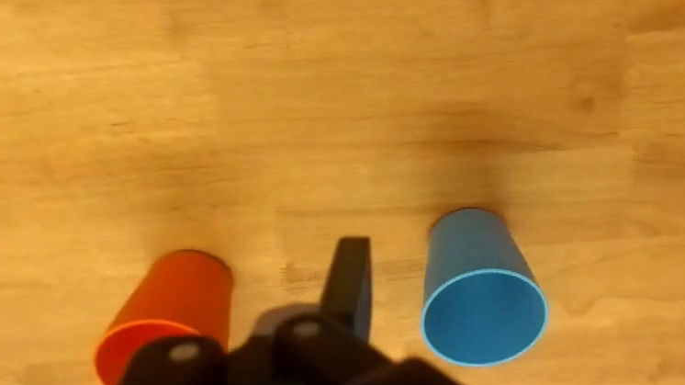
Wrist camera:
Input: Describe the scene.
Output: Two cups, one orange on the left and one blue on the right, sit on a light brown wooden surface seen from above. A dark gripper reaches in from the bottom edge, partly covering the orange cup.
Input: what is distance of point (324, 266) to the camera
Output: 48.6 centimetres.
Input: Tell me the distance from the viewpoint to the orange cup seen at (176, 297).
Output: 43.3 centimetres.
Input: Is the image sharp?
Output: No, it's somewhat blurry.
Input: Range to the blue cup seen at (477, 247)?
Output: 39.9 centimetres.
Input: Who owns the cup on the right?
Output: I can't tell from the photo who owns it.
